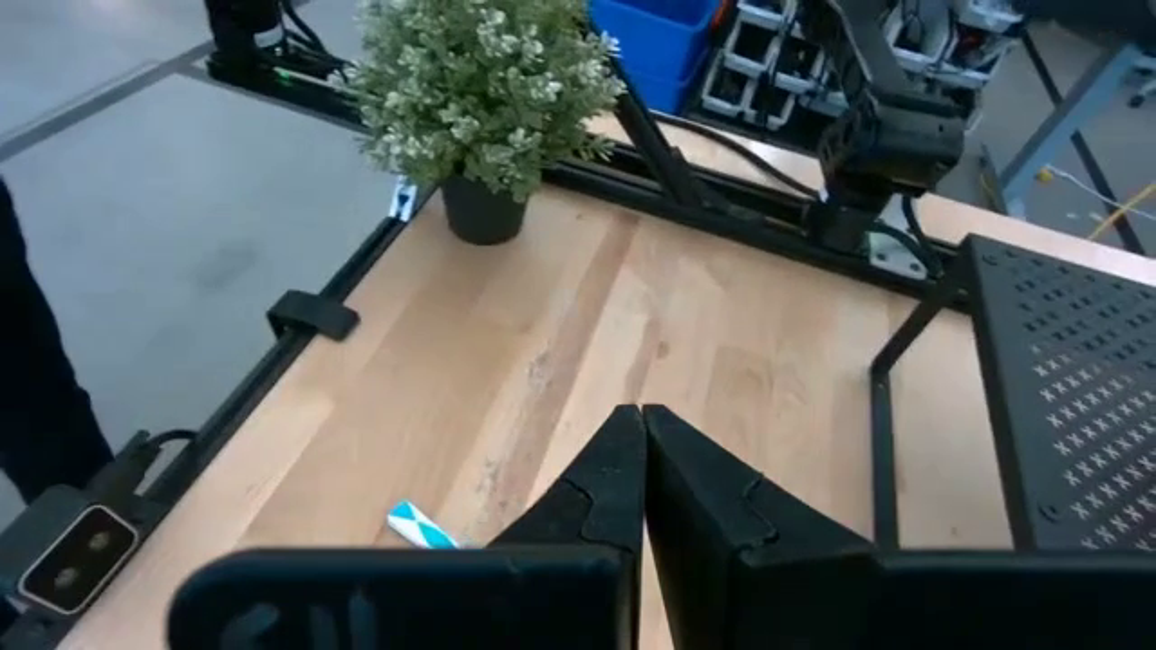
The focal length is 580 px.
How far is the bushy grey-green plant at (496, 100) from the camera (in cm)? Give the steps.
Real size ~ 17.2 cm
Endpoints: (358, 100), (615, 100)
Size in the image = 615 - 358 = 257 px
Depth = focal length * real size / size in the image = 580 * 17.2 / 257 = 38.8 cm
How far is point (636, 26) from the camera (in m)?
1.951
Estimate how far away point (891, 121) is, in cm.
43.8
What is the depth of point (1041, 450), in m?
0.264
